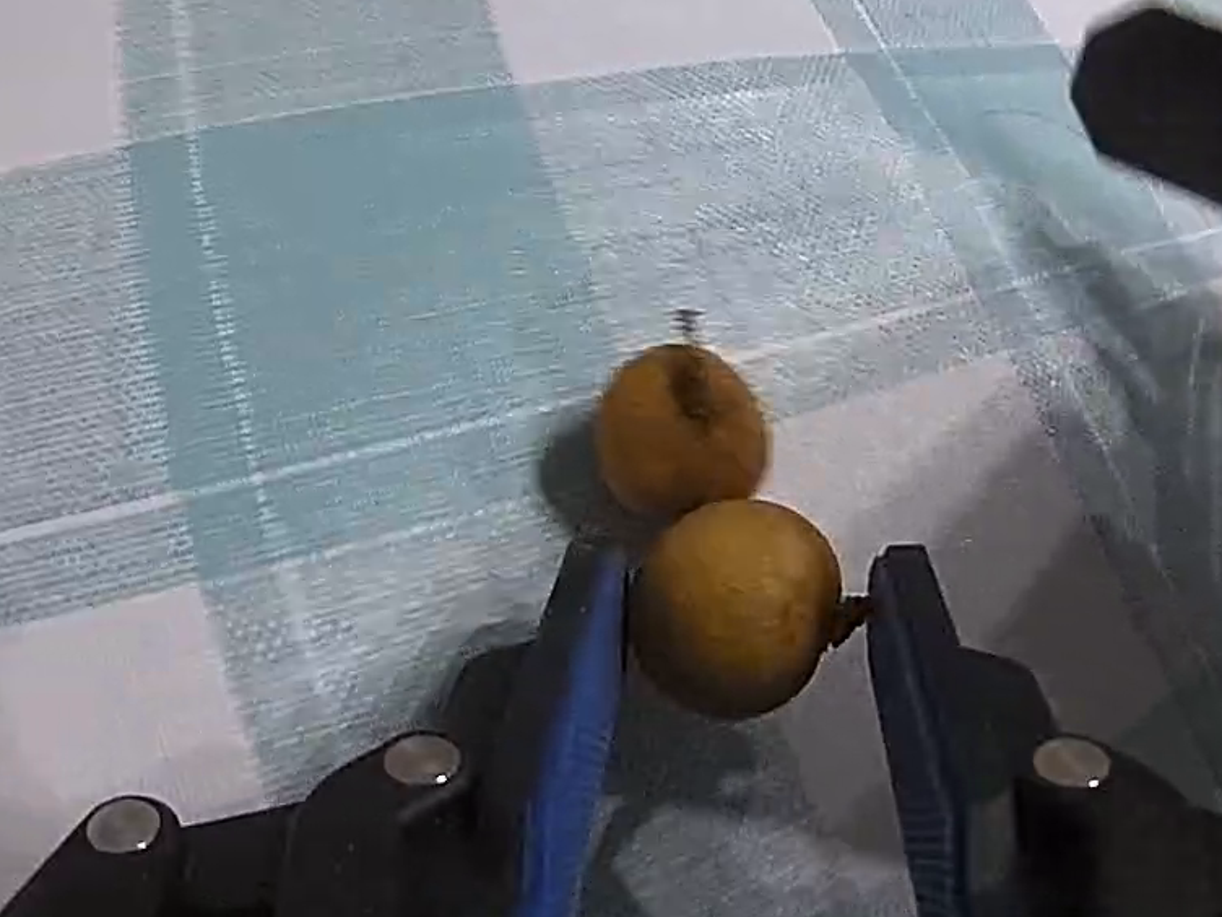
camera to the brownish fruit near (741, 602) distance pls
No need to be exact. about 12cm
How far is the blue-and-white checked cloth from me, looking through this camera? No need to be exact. about 14cm
